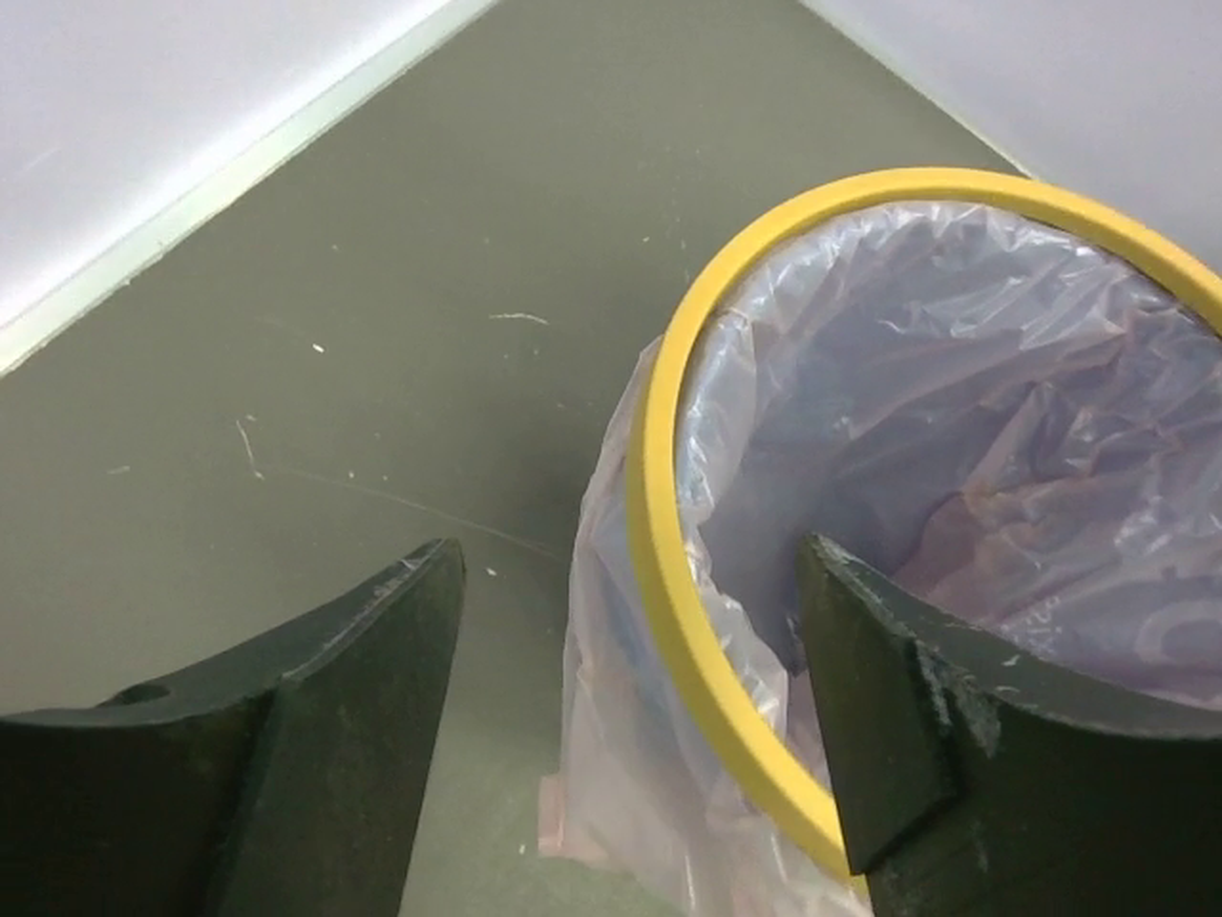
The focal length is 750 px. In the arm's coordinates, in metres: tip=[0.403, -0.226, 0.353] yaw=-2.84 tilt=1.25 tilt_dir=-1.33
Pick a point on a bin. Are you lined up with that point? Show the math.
Bin: at (909, 329)
Spot straight below the gripper: (576, 624)
Gap right in the image ≈ 0.130 m
Gap up in the image ≈ 0.120 m
Image right, in the arm's axes = (cos(yaw), sin(yaw)) = (cos(-2.84), sin(-2.84)) = (-0.955, -0.297)
Image up, in the arm's axes = (-sin(yaw), cos(yaw)) = (0.297, -0.955)
Move = gap right × image right + gap up × image up = 0.130 × (-0.955, -0.297) + 0.120 × (0.297, -0.955) = (-0.089, -0.153) m
New position = tip + move = (0.403, -0.226) + (-0.089, -0.153) = (0.314, -0.379) m
Length of the move = √((-0.089)² + (-0.153)²) = 0.177 m
Lined up (within 0.02 m)? 0.177 ≥ 0.02, so no
